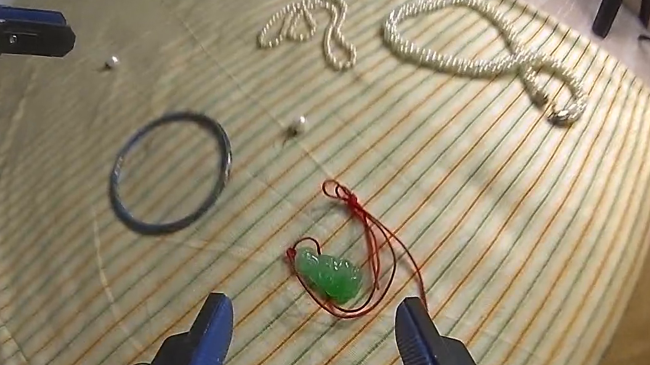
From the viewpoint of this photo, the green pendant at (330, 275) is 0.16 m away.
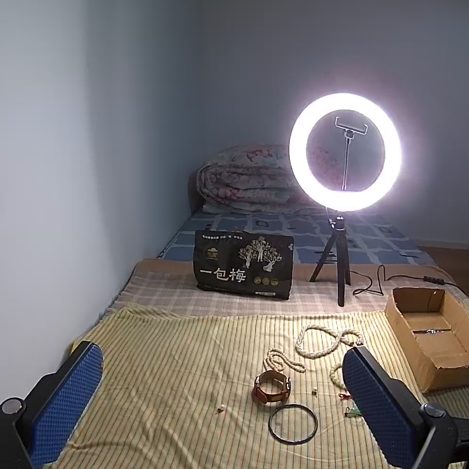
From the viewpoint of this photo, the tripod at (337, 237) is 0.64 m away.
